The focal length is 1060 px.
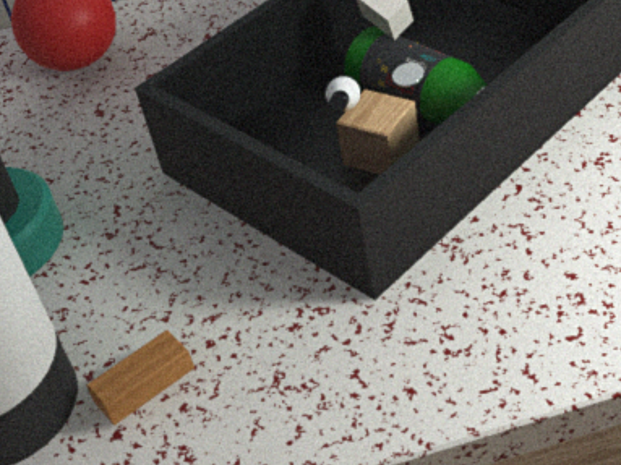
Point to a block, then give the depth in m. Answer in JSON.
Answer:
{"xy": [140, 376], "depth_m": 0.595}

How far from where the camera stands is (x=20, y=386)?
562 millimetres

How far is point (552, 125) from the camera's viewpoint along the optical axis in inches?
27.60

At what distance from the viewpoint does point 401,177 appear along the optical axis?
0.595 m

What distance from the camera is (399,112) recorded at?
0.686m

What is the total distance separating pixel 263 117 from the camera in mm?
768

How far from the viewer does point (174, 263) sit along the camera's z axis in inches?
26.76

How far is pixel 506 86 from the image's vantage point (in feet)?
2.091

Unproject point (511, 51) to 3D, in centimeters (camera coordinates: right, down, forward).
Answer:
(15.0, -13.5, 77.9)

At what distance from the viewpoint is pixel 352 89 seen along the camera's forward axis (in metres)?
0.683
